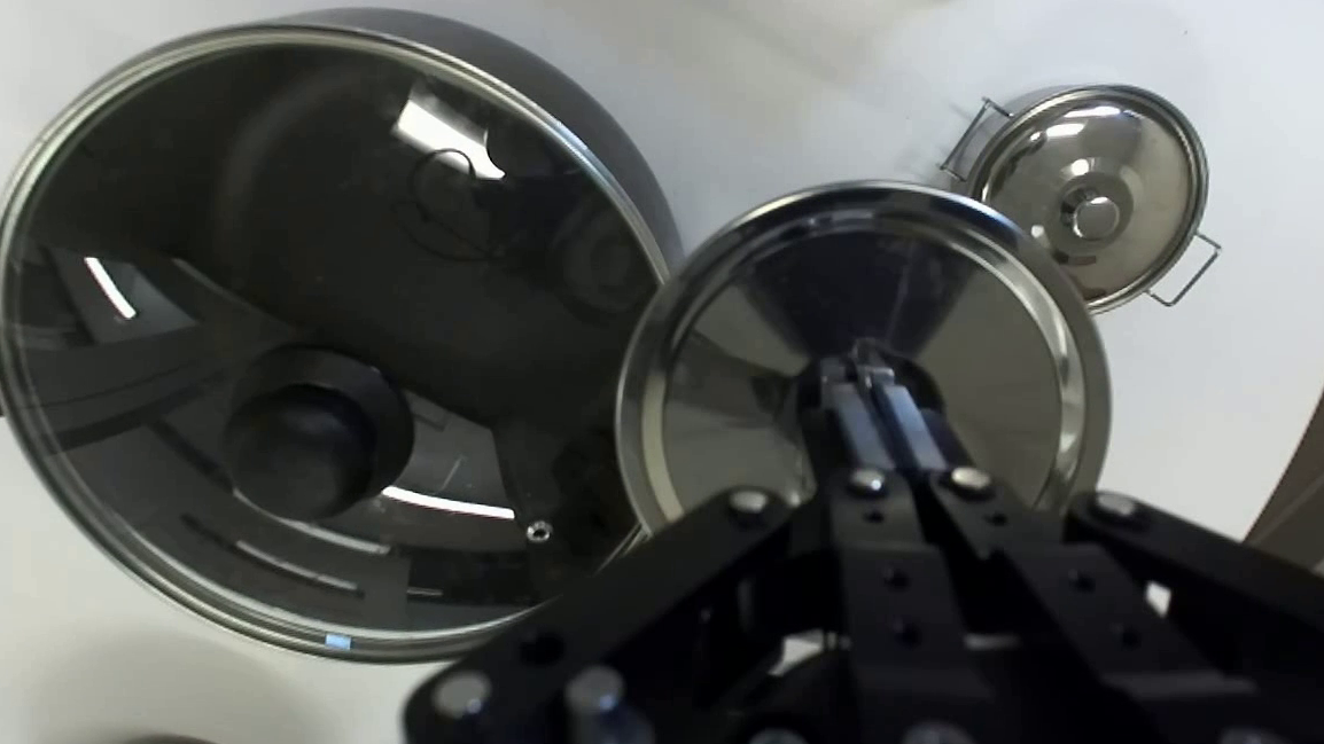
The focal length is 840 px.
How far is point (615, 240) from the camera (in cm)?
39.1
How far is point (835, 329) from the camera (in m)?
0.190
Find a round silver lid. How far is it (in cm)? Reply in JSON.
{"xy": [880, 264], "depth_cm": 18.7}
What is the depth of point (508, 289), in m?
0.409
